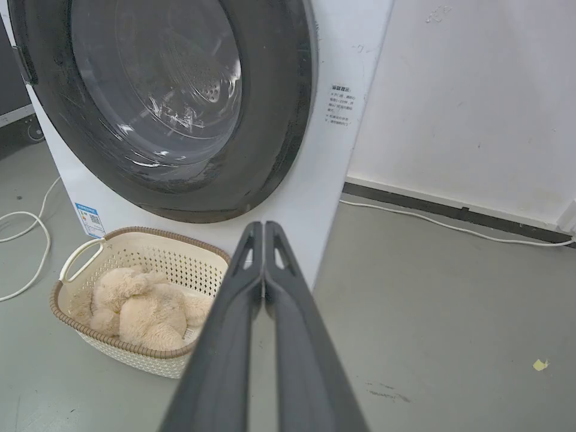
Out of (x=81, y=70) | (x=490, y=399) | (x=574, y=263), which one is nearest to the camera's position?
(x=81, y=70)

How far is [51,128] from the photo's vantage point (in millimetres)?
533

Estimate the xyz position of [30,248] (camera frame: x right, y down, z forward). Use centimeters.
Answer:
(-69.6, 8.9, 71.2)

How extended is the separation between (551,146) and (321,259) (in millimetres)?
758

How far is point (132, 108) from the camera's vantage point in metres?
0.49

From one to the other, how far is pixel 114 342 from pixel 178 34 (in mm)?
464

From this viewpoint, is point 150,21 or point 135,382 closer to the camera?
point 150,21

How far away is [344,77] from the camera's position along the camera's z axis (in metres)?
0.35

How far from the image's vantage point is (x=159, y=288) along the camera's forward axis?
0.54 metres

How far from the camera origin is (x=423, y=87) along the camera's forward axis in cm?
82.1

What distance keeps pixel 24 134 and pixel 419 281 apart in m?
1.58

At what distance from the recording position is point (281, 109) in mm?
349

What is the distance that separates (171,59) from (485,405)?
83.4 cm

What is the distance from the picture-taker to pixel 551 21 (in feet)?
2.22

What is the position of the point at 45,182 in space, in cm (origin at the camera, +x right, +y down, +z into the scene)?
(-86.4, -11.9, 94.4)

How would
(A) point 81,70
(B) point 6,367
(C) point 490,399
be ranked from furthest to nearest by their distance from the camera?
(C) point 490,399
(B) point 6,367
(A) point 81,70

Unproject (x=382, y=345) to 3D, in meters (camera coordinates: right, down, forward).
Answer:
(0.200, 0.280, 0.656)

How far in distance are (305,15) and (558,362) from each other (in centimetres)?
86.0

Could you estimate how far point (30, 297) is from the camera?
607 mm

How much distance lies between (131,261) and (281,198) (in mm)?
398

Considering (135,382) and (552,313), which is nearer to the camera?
(135,382)

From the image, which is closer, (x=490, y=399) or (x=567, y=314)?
(x=490, y=399)

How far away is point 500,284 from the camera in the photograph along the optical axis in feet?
2.74
